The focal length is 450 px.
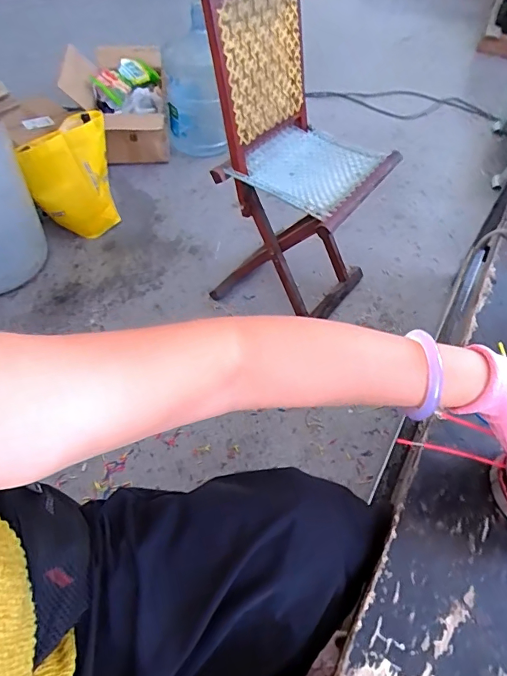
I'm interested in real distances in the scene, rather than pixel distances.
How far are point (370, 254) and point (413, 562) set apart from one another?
1302 millimetres

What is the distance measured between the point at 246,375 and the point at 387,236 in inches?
55.14

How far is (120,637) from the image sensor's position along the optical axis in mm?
420

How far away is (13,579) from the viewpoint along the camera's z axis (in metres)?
0.287

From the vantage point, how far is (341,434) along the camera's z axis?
1073 millimetres

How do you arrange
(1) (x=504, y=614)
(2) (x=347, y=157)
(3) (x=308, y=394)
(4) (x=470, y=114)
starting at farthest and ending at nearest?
(4) (x=470, y=114) > (2) (x=347, y=157) > (1) (x=504, y=614) > (3) (x=308, y=394)

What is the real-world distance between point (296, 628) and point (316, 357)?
0.250 meters

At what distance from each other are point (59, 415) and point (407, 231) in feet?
4.992

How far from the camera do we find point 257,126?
105.6cm

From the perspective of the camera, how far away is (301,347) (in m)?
0.336

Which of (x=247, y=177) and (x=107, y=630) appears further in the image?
(x=247, y=177)

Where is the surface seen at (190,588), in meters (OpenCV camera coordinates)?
(-0.055, 0.221, 0.399)

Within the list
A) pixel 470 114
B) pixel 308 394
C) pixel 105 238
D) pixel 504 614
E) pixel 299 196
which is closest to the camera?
pixel 308 394

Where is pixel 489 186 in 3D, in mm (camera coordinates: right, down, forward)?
(896, -576, 1720)

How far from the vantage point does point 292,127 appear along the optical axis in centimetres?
117.2

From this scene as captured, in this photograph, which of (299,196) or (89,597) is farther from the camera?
(299,196)

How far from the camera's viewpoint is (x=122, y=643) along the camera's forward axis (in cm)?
42.0

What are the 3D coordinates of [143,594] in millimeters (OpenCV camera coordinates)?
(-98, 228, 401)

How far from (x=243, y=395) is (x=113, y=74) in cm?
188.0

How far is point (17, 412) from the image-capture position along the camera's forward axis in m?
0.205

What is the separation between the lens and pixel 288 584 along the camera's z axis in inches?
15.33

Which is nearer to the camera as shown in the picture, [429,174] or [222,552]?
[222,552]

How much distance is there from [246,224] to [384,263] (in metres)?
0.500
